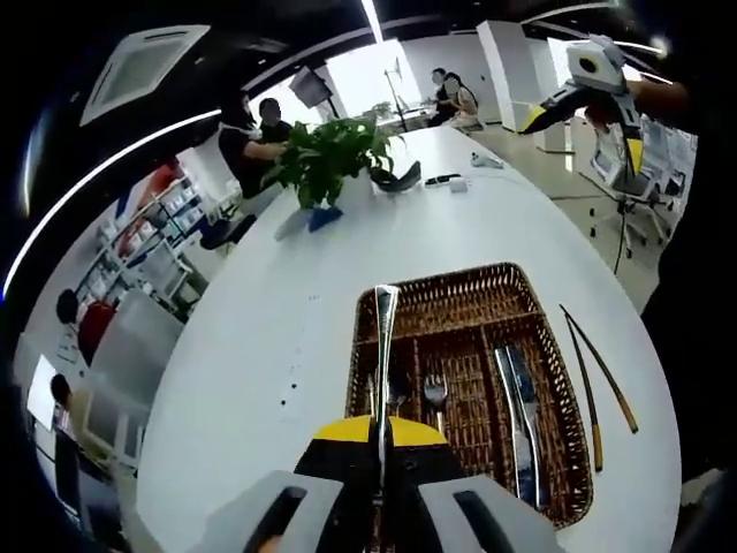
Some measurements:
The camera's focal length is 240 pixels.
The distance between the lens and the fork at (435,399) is 263 mm.
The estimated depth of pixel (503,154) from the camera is 2495 mm.
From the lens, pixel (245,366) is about 423 mm away.
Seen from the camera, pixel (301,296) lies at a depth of 513 mm.
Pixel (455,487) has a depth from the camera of 52 mm.
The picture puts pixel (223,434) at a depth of 323 mm.
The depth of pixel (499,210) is 505 mm.
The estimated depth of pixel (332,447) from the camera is 76 mm.
